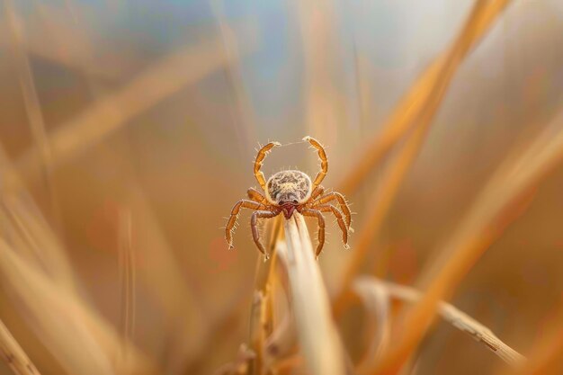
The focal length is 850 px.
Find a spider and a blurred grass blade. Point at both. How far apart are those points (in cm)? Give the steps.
Spider: pixel (291, 199), depth ≈ 8.0 cm
Blurred grass blade: pixel (446, 316), depth ≈ 6.4 cm
Offset in the image plane ≈ 1.4 cm
Depth offset = 8.0 - 6.4 = 1.6 cm
Distance = √(offset in the image plane² + depth offset²) = √(1.4² + 1.6²) = 2.1 cm
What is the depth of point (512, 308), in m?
0.087
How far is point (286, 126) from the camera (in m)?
0.116
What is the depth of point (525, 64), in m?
0.101
